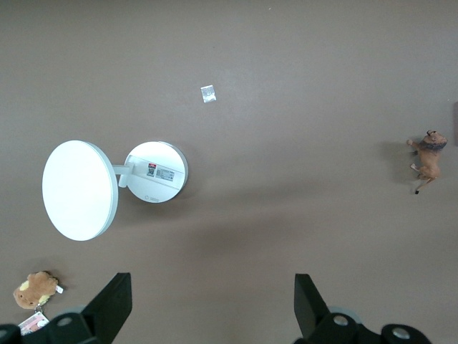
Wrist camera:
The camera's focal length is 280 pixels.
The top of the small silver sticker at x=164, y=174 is 3 centimetres above the table.
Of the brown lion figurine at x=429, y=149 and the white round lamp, the white round lamp is taller.
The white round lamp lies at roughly 32 centimetres from the camera.
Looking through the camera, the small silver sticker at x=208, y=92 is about 54 centimetres away.
